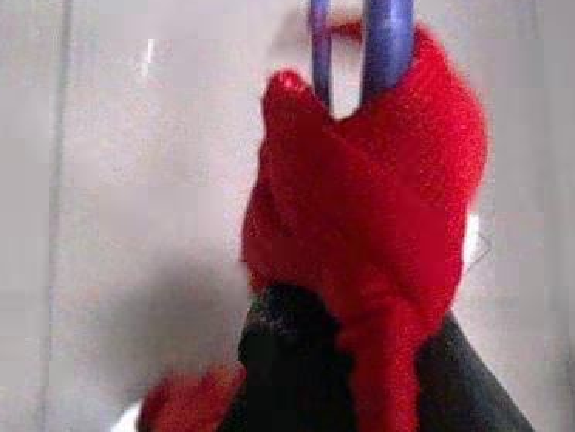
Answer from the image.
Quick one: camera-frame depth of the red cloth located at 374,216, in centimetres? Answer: 6.1 cm.
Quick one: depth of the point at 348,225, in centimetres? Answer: 6.3 cm.
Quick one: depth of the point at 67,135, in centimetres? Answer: 65.0 cm.
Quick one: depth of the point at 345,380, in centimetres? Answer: 6.0 cm.
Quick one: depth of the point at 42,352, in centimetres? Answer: 60.4 cm.
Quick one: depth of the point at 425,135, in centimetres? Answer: 6.4 cm.
